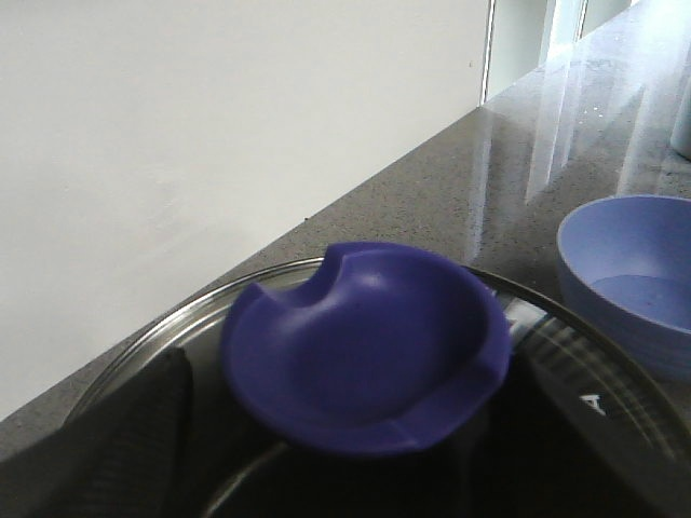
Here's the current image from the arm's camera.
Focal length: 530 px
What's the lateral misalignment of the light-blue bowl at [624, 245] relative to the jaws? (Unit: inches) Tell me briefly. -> I'd say 8.5 inches right.
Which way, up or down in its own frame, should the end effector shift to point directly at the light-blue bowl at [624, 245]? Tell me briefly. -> Move down.
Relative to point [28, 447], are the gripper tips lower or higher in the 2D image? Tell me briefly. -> The gripper tips are higher in the 2D image.
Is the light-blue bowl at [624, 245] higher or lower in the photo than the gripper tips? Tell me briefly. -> The light-blue bowl at [624, 245] is higher in the photo.
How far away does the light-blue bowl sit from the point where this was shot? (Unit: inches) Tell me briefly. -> Somewhere near 16.1 inches.
